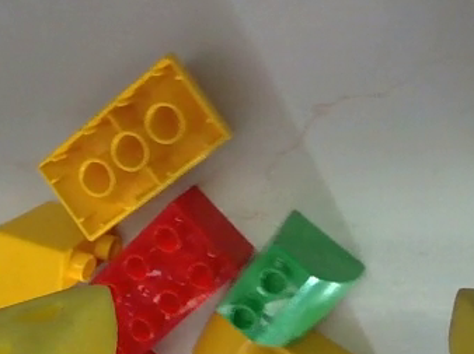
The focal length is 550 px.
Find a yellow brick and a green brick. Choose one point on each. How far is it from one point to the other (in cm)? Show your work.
Yellow brick: pixel (132, 149), depth ≈ 17.5 cm
Green brick: pixel (286, 290), depth ≈ 15.9 cm
Difference across the image ≈ 6.3 cm
Depth difference = 17.5 - 15.9 = 1.6 cm
Distance = √(difference across the image² + depth difference²) = √(6.3² + 1.6²) = 6.5 cm
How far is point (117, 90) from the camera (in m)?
0.196
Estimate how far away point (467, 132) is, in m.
0.168
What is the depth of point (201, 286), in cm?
17.5
